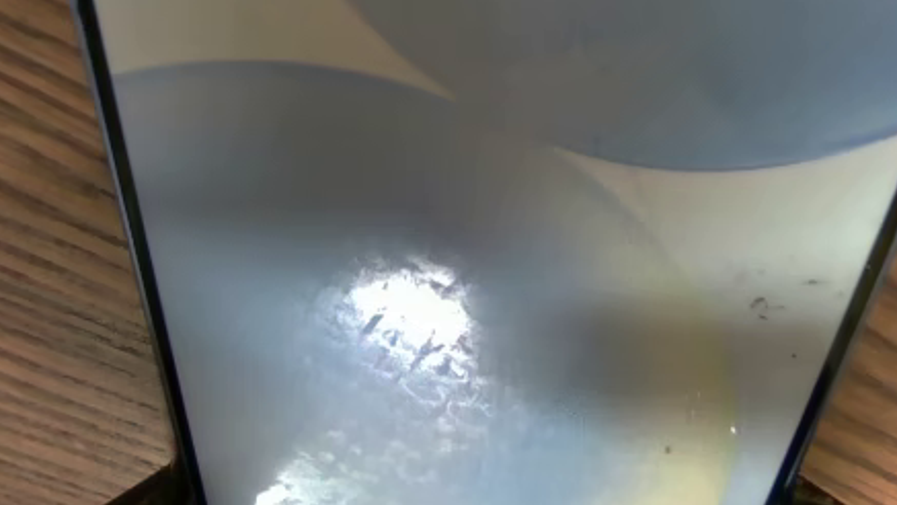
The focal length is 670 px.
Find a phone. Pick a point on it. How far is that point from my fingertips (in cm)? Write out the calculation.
Where the fingertips would meet: at (483, 499), depth ≈ 9.5 cm
Phone: at (526, 130), depth ≈ 5.9 cm
Forward = object depth - fingertip depth = 5.9 - 9.5 = -3.6 cm
Right of the fingertips ≈ 0.4 cm
Down from the fingertips ≈ -4.5 cm
Straight-line distance = √(forward² + right² + down²) = √((-3.6)² + 0.4² + (-4.5)²) = 5.8 cm
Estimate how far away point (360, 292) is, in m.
0.068
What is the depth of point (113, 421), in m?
0.093
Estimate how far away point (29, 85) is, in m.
0.068
